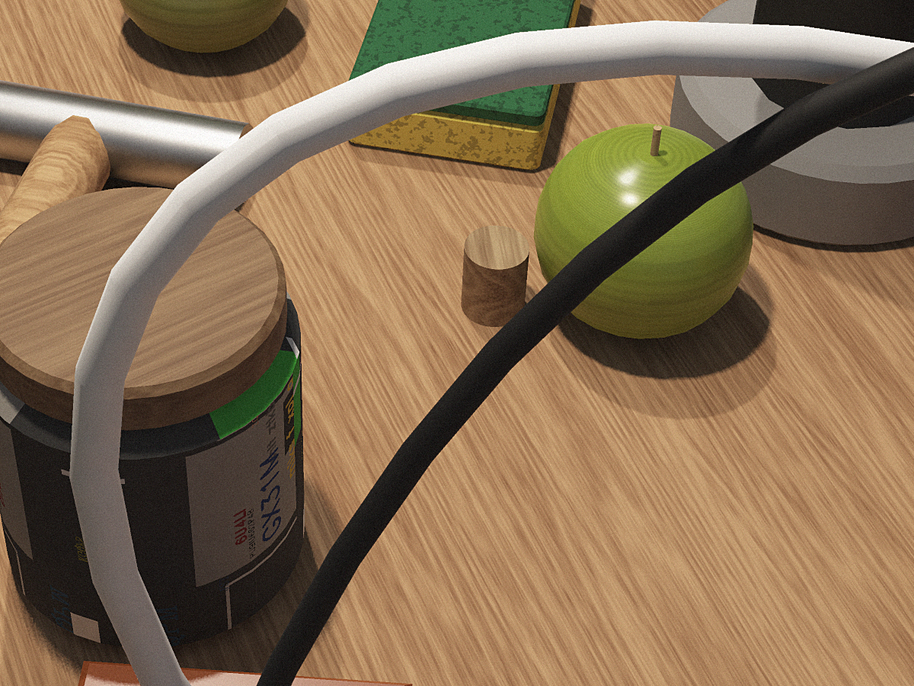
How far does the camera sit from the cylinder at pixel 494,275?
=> 0.636 metres
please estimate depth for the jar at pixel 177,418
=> 0.494 metres
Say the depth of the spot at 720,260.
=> 0.615 metres
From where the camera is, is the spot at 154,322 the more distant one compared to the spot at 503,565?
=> no
